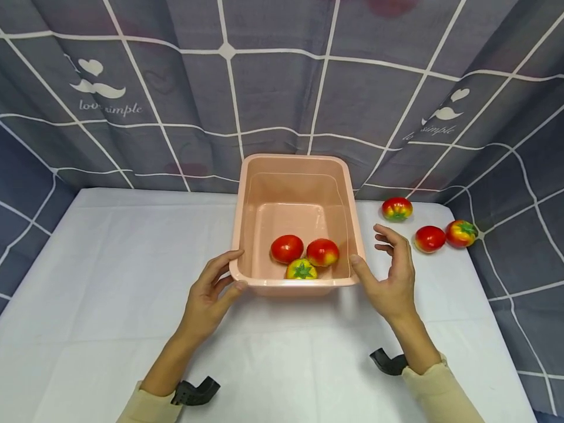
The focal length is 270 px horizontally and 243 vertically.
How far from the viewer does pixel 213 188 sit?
0.724 m

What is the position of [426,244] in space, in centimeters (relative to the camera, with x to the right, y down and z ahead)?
(34.9, 8.9, 63.7)

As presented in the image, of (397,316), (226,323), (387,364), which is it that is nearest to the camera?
(397,316)

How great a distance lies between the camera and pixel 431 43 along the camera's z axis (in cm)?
38.0

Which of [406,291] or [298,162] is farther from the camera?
[298,162]

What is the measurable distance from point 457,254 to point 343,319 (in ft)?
1.155

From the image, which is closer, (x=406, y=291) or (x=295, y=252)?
(x=406, y=291)

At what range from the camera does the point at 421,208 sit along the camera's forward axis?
2.452 ft

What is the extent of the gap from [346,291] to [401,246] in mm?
242

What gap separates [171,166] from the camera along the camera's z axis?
0.651m

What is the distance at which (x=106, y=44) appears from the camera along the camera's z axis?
41.2 cm

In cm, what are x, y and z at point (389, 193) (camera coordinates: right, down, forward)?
(29.0, -5.5, 71.8)

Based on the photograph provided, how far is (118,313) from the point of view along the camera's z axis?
1.847ft

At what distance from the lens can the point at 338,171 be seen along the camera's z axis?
1.959 feet

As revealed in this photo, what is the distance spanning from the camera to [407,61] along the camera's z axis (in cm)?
40.2

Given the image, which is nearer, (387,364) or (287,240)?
(387,364)

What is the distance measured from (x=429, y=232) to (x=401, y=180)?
0.517 ft

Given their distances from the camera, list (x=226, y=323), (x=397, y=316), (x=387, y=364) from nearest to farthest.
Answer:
(x=397, y=316) < (x=387, y=364) < (x=226, y=323)

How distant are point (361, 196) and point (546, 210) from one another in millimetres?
364

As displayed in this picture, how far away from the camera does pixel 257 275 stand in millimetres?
607

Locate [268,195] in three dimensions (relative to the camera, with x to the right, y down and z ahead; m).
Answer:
(-0.033, -0.044, 0.691)

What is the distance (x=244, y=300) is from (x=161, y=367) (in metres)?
0.203

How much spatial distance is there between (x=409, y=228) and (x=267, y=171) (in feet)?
1.335
